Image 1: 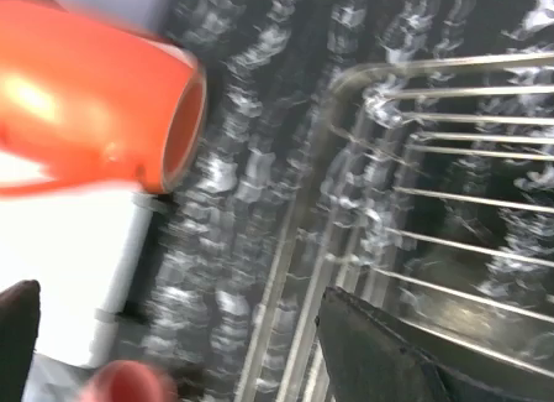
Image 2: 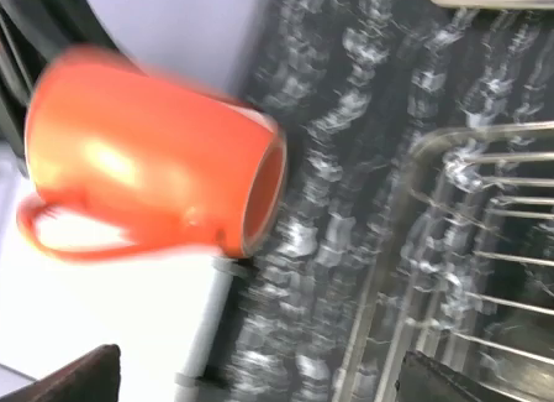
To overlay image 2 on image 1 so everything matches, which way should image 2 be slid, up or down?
Up
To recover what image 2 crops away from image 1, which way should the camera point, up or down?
Down
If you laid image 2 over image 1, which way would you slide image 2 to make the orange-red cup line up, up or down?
Up
